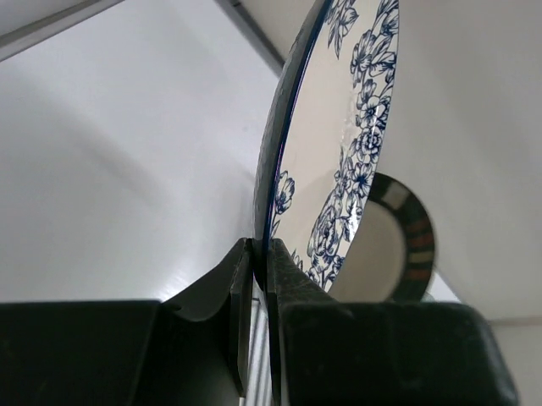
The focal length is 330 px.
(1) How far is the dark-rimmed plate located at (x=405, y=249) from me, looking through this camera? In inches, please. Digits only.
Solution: 13.4
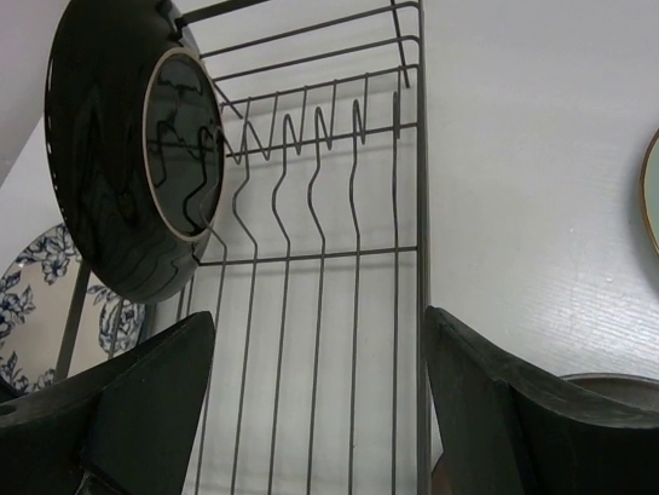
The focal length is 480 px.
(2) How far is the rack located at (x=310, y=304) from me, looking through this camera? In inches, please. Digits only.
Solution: 15.5
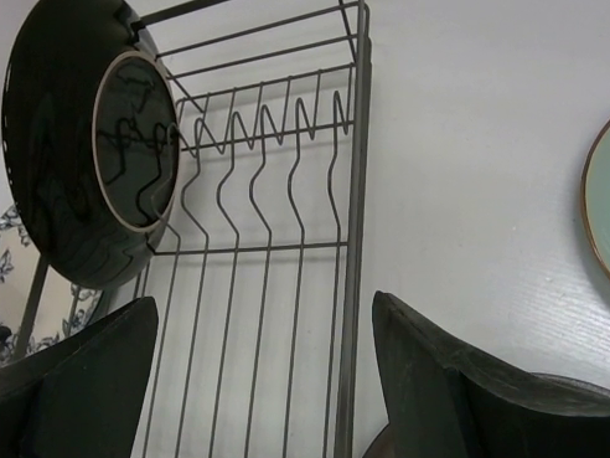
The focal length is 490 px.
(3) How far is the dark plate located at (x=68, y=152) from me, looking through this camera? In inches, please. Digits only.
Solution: 11.8
